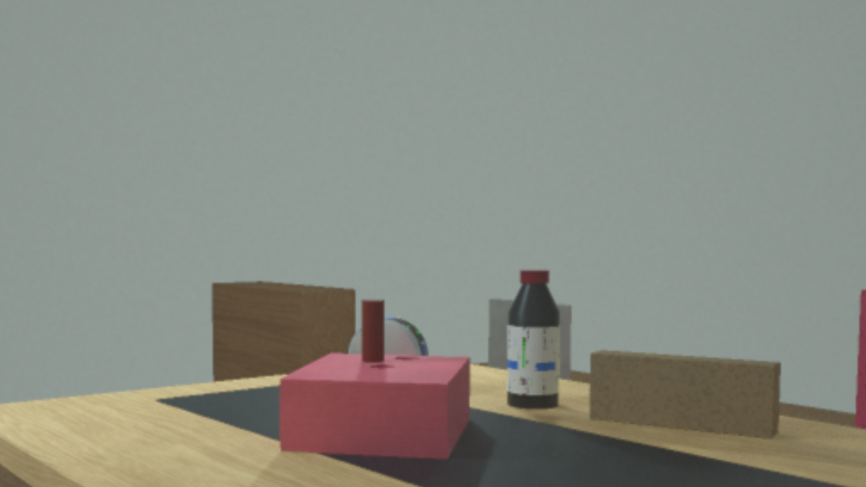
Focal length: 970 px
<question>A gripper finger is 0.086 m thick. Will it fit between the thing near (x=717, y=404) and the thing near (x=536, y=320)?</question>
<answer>No.</answer>
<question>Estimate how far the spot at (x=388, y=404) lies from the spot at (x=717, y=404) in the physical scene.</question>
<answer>0.310 m.</answer>
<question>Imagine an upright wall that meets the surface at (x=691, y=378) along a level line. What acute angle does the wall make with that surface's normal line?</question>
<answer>90 deg.</answer>
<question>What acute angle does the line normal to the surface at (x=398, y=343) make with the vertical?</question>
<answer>90 deg.</answer>
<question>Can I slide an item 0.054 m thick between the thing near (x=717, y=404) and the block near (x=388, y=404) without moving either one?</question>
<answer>Yes.</answer>
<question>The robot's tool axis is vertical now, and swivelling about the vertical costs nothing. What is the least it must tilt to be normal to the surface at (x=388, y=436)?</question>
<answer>90 deg.</answer>
